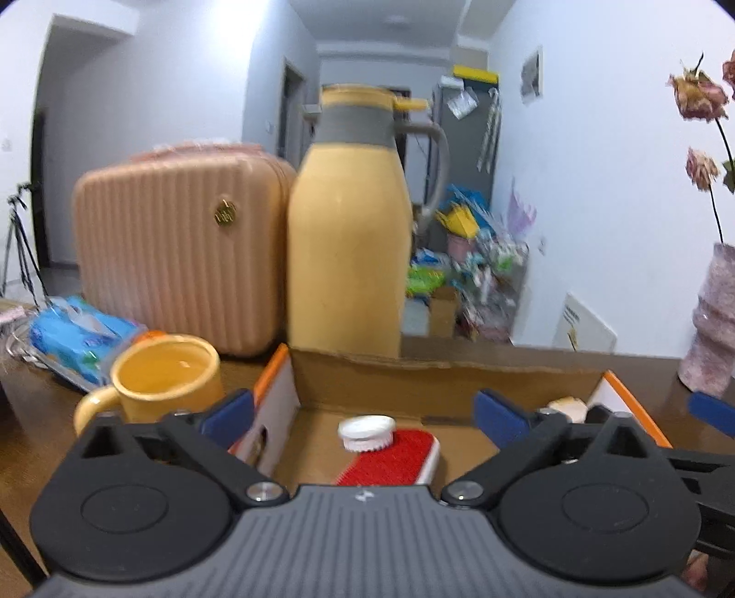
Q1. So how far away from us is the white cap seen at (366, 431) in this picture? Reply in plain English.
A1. In camera coordinates, the white cap seen at (366, 431) has a depth of 23.5 centimetres.

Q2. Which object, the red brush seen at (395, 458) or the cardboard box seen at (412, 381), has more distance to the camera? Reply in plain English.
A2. Of the red brush seen at (395, 458) and the cardboard box seen at (412, 381), the camera is farther from the cardboard box.

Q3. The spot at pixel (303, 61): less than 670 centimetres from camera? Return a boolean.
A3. True

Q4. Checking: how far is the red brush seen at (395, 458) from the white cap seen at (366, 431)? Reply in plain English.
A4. The white cap seen at (366, 431) lies at a distance from the red brush seen at (395, 458) of about 2.9 centimetres.

